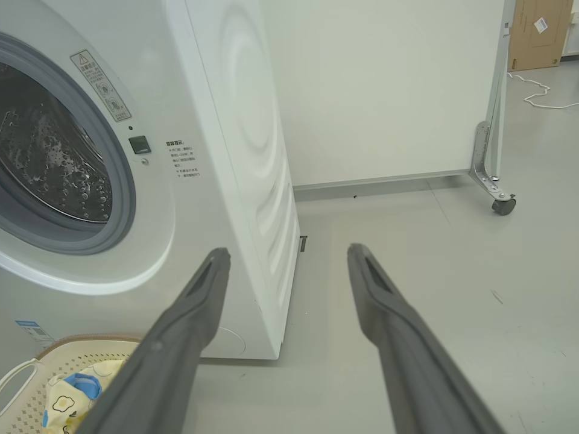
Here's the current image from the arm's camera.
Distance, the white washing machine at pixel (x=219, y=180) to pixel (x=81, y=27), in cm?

20.6

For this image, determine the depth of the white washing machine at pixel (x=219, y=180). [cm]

37.0

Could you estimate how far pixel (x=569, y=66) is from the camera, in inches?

82.0

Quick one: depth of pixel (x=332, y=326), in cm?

64.8

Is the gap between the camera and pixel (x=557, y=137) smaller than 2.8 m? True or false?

true

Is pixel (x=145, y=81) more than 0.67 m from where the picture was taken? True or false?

false

